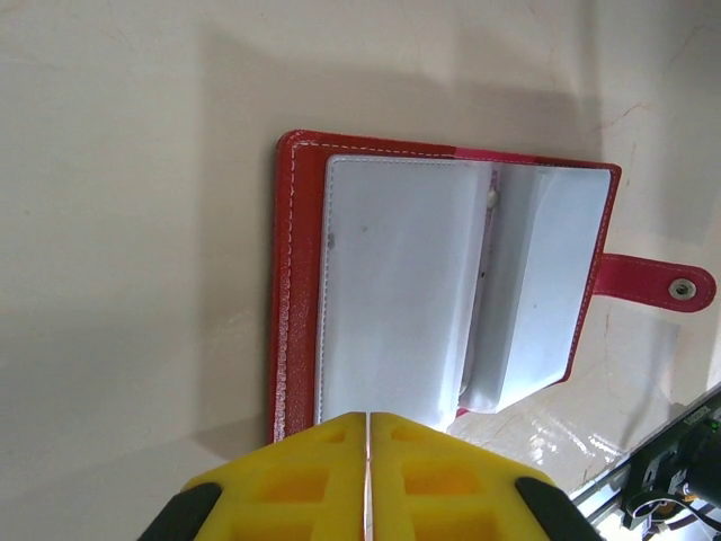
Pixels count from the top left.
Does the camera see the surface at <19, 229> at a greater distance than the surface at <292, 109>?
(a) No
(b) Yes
a
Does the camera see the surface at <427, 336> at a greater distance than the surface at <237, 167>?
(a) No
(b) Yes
b
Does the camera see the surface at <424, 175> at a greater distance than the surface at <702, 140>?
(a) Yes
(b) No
b
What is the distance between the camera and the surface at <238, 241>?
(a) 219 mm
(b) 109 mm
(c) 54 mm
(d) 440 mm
b
